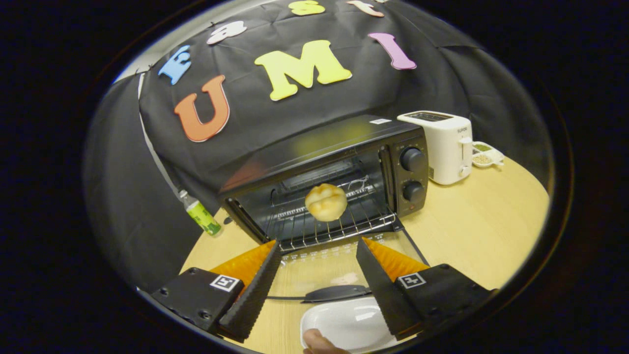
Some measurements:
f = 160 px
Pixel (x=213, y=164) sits 59.9 cm from the camera.
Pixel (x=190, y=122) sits 51.5 cm from the camera.
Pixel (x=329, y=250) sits 27.5 cm from the camera.
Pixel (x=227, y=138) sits 56.1 cm from the camera.
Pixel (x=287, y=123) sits 55.2 cm from the camera.
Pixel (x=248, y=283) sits 7.2 cm from the camera.
